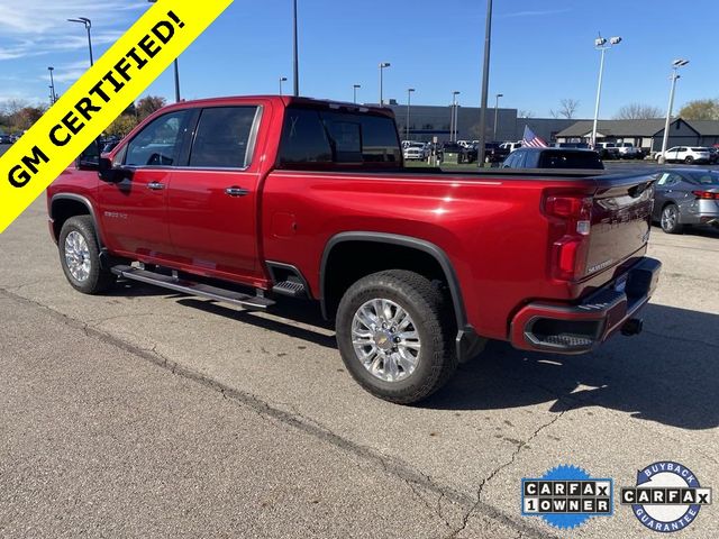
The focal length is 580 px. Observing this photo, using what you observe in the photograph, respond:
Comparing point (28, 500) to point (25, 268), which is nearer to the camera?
point (28, 500)

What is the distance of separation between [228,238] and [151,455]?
1.93 meters

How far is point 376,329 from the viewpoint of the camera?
3.84 m

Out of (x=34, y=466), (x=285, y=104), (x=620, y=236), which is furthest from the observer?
(x=285, y=104)

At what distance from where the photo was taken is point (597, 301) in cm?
325

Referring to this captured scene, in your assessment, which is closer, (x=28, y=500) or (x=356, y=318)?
(x=28, y=500)

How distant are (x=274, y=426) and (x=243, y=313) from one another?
7.91 feet

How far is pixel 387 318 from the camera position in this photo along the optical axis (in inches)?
149

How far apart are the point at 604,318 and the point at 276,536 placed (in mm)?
2017

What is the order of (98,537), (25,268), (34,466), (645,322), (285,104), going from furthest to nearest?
(25,268) > (645,322) > (285,104) > (34,466) > (98,537)

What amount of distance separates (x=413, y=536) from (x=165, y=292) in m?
4.83

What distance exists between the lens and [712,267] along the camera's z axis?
8.28m

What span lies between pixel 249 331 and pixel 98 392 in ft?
5.10

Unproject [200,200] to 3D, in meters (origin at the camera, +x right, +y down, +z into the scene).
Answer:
(-1.30, -0.57, 4.73)

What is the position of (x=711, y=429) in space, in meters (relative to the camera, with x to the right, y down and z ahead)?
(2.14, 0.97, 3.52)

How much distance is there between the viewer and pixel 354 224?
149 inches

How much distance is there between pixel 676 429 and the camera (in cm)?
353

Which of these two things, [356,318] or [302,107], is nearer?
[356,318]

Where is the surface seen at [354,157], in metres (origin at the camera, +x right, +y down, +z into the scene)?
(-0.05, -1.03, 5.31)

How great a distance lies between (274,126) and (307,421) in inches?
89.5

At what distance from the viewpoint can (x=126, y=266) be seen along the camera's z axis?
19.4ft

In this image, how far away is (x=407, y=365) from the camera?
3.75m

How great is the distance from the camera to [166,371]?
434cm
